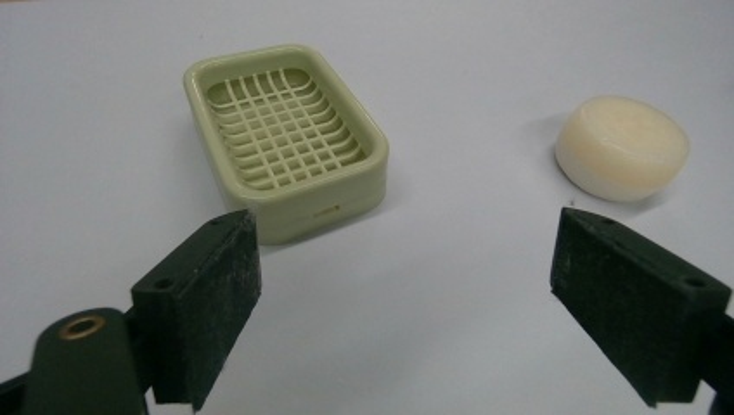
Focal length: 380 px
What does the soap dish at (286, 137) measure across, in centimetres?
8.3
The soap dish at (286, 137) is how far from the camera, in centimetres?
21.0
